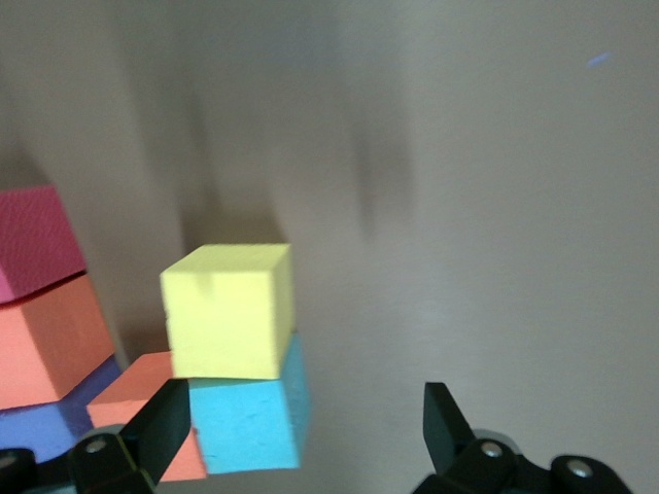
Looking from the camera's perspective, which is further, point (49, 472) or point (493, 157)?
point (493, 157)

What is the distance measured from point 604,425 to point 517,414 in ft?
0.205

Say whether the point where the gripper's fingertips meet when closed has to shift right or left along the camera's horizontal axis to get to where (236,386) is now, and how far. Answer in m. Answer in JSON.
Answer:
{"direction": "left", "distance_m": 0.043}

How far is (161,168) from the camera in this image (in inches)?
10.02

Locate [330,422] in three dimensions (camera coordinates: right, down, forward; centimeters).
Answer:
(-0.2, 12.8, 29.7)

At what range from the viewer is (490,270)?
258mm

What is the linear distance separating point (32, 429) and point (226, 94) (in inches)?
9.25

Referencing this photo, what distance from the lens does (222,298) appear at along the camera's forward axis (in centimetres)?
20.8

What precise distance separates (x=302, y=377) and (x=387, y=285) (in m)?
0.088

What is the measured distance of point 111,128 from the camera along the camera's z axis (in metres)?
0.250

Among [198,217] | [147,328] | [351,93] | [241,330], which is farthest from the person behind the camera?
[147,328]

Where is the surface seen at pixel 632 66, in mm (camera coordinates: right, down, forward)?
(168, -104, 222)

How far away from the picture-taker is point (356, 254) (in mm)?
261

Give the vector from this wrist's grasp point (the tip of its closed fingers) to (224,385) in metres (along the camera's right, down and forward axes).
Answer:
(-0.049, 0.012, 0.055)

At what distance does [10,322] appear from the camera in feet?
0.732

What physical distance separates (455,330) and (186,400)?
184 millimetres

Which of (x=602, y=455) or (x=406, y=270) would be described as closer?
(x=406, y=270)

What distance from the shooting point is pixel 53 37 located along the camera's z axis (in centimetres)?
23.8

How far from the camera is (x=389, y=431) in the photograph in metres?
0.296

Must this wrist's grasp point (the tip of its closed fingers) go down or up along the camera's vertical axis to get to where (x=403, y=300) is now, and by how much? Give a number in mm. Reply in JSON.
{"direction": "up", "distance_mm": 30}

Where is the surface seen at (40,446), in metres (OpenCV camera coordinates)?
(-0.178, 0.119, 0.241)

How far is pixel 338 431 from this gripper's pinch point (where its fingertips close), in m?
0.154

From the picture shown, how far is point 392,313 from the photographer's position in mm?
271

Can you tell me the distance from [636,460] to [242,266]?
0.315m

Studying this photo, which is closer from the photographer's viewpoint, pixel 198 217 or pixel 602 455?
pixel 198 217

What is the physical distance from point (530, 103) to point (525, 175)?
0.041m

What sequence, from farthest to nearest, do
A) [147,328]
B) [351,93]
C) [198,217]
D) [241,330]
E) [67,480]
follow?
[147,328] → [198,217] → [351,93] → [241,330] → [67,480]
